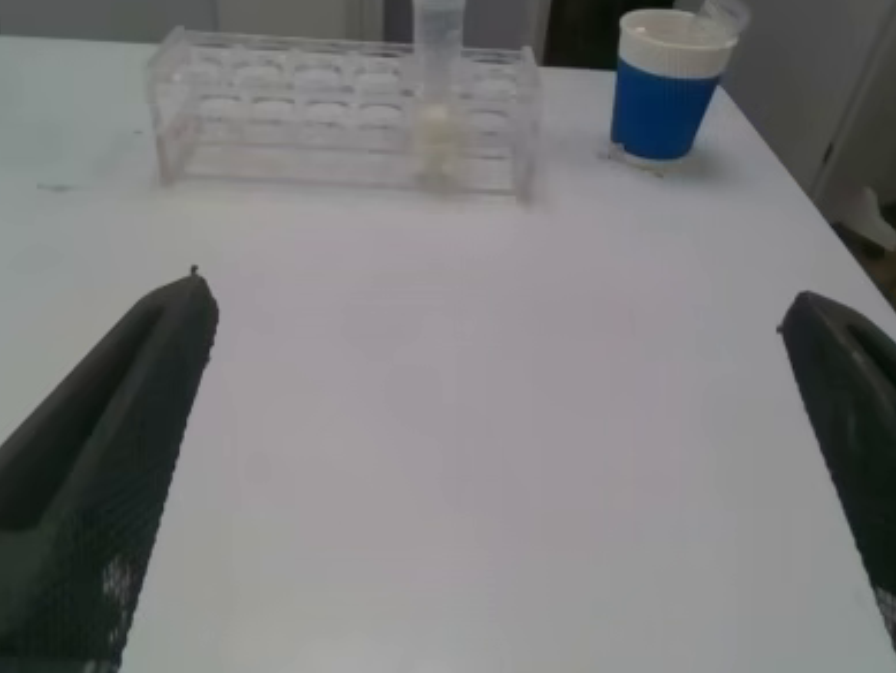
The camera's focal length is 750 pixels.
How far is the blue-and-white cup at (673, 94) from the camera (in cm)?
50.7
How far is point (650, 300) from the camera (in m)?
0.413
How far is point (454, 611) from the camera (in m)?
0.267
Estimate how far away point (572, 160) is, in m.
0.537
